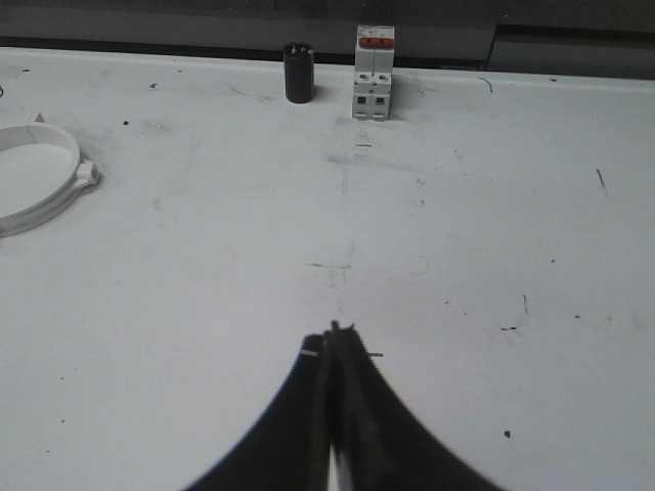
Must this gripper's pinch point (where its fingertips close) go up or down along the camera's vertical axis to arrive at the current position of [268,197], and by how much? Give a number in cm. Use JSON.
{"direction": "up", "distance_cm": 6.3}

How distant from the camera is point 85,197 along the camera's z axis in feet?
1.437

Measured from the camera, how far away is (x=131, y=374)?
0.332 meters

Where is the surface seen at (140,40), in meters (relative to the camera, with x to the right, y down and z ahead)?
(-0.208, -0.219, 0.576)

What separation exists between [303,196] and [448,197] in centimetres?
12.6

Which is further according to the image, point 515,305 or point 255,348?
point 515,305

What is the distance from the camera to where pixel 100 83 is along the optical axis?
546mm

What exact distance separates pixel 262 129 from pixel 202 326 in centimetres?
22.4

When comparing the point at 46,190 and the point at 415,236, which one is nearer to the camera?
the point at 415,236

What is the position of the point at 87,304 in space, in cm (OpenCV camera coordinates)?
(-17.2, 5.1, 36.8)

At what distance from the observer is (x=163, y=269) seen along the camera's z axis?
15.31 inches

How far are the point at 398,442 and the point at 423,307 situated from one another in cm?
30.1

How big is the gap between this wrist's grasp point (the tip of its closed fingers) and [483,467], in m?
0.225

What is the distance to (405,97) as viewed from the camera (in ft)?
1.746

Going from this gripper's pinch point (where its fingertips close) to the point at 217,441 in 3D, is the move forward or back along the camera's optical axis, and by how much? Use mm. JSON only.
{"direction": "forward", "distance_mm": 188}

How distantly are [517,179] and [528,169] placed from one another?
0.018 meters

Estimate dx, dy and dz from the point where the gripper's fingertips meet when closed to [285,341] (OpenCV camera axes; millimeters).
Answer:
(-30, 42, 232)

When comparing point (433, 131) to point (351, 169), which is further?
point (433, 131)

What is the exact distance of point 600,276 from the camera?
1.256ft

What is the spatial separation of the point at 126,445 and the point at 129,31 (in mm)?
452

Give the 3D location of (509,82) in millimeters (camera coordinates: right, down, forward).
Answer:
(200, -164, 549)

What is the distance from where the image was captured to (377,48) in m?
0.469

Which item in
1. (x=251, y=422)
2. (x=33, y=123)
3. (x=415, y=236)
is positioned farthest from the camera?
(x=33, y=123)

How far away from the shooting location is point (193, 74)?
0.559m

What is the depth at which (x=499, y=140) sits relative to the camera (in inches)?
19.19

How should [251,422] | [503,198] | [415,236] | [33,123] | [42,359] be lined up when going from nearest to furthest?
1. [251,422]
2. [42,359]
3. [415,236]
4. [503,198]
5. [33,123]

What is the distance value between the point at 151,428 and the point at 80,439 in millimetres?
42
